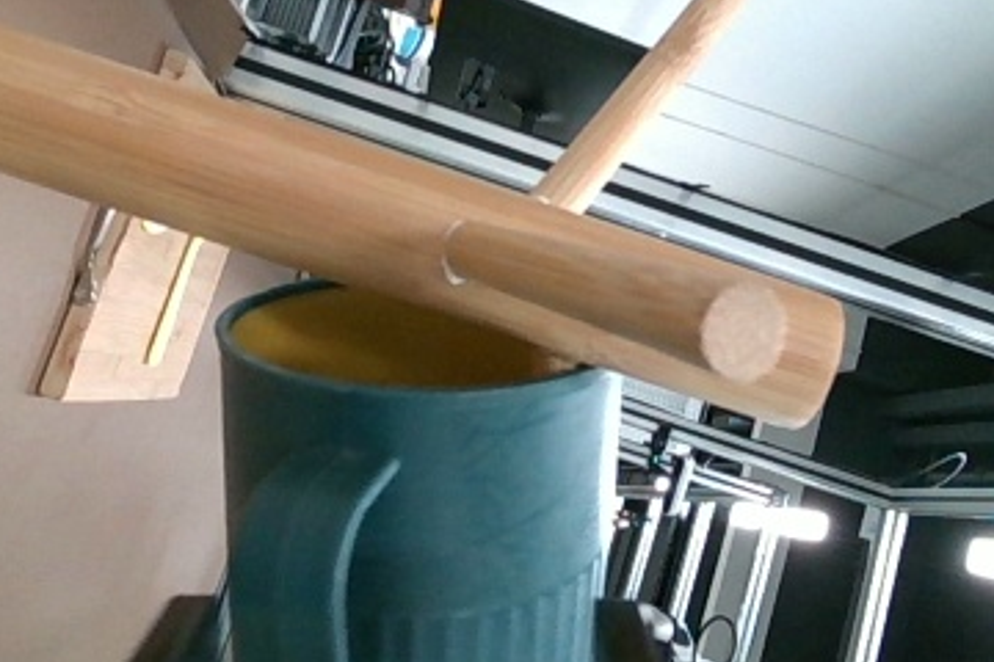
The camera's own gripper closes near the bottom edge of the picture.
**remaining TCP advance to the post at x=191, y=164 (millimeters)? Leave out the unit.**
18

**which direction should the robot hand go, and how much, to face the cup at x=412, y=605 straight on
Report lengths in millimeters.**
1 to the right; 11 up

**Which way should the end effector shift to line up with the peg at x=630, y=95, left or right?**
right

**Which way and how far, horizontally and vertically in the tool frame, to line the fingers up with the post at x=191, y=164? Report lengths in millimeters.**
36 to the left; 74 up

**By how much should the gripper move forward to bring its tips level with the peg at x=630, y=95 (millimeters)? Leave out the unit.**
56

